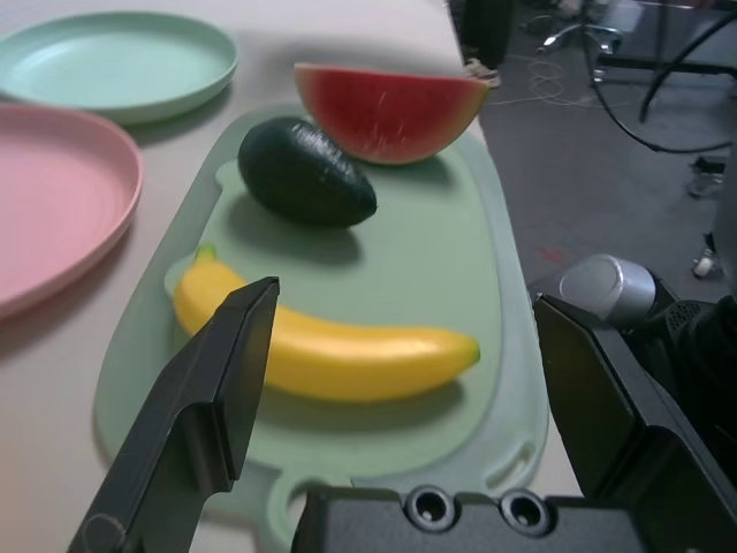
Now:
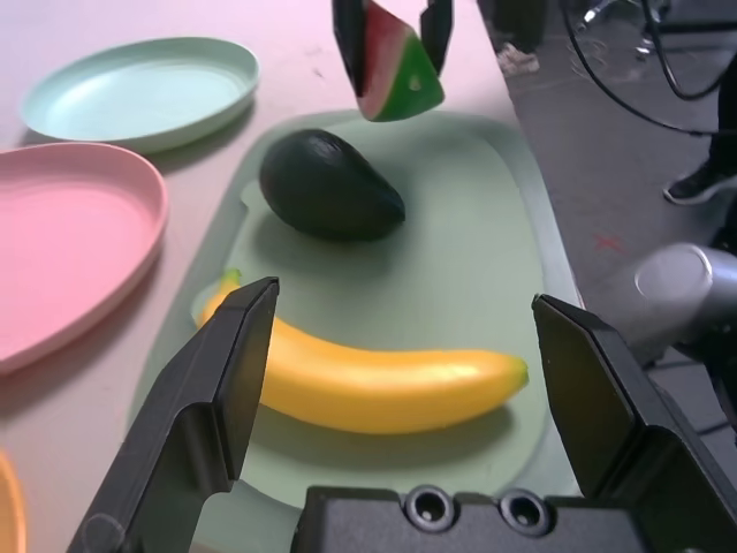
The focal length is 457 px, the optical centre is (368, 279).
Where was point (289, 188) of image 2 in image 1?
[269, 170]
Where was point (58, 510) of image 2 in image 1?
[24, 464]
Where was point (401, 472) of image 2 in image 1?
[362, 436]
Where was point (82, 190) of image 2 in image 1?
[51, 155]
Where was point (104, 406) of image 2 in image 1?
[72, 367]
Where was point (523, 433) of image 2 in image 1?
[472, 404]
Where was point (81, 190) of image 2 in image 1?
[50, 155]
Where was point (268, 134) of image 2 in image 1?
[244, 117]
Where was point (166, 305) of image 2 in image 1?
[138, 275]
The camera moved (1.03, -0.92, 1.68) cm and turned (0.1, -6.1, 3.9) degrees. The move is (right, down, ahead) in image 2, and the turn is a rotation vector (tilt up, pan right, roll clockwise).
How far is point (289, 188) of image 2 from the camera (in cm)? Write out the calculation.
Same point in image 1: (269, 170)
Lens distortion: small
Corrected for the turn = (269, 170) rotated by (-0.1, 6.1, -3.9) degrees = (312, 178)
Shift in x = 312 - 289 = 23 px
Pixels from centre = 312 - 368 = -56 px
Depth = (focal length × move right - pixels from centre × move ahead) / shift = (457 × 1.03 - (-56) × 1.68) / 23 = (470.71 - (-94.08)) / 23 = 564.79 / 23 = 24.6 cm
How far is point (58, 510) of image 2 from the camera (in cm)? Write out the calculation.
Same point in image 1: (24, 464)
Lens distortion: small
Corrected for the turn = (24, 464) rotated by (-0.1, 6.1, -3.9) degrees = (107, 472)
Shift in x = 107 - 58 = 49 px
Pixels from centre = 107 - 368 = -261 px
Depth = (focal length × move right - pixels from centre × move ahead) / shift = (457 × 1.03 - (-261) × 1.68) / 49 = (470.71 - (-438.48)) / 49 = 909.19 / 49 = 18.6 cm
